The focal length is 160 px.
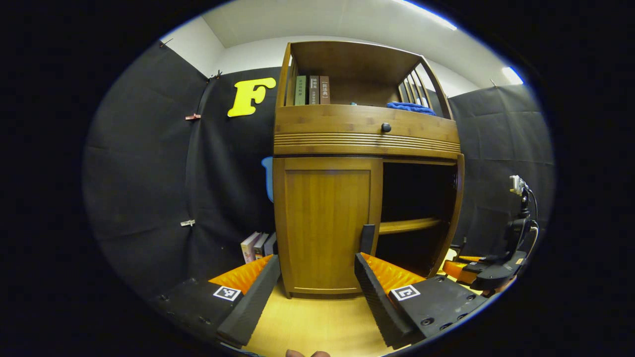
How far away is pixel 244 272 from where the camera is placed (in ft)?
0.32

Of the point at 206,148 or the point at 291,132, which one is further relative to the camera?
the point at 206,148

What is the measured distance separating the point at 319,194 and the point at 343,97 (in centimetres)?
66.5

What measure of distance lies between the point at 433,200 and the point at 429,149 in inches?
10.26

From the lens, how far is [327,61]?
55.4 cm

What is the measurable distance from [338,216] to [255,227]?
2.136 ft

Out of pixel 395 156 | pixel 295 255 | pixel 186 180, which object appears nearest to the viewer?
pixel 395 156

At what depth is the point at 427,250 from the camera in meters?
0.47

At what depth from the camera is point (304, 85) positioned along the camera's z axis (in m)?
0.58

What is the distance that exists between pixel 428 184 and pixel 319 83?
0.69 m

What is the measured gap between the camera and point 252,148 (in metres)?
0.81

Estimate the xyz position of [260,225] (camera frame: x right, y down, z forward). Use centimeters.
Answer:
(-33.2, 29.5, 85.7)

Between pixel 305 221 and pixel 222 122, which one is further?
pixel 222 122

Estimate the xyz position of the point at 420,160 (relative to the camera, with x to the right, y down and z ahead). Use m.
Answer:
(0.294, -0.065, 0.376)

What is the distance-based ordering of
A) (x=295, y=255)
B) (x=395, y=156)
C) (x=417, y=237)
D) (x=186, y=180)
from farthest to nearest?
(x=186, y=180)
(x=417, y=237)
(x=295, y=255)
(x=395, y=156)

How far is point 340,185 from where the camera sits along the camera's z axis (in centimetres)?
39.9

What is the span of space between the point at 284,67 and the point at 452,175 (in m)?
0.70

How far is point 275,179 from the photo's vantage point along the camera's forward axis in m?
0.40

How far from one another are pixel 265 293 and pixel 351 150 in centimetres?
37.0

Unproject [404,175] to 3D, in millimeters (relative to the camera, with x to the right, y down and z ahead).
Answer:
(434, -33, 705)

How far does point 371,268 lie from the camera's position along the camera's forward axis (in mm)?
108

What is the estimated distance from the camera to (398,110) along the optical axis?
0.37 meters

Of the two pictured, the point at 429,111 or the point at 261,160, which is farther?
the point at 261,160
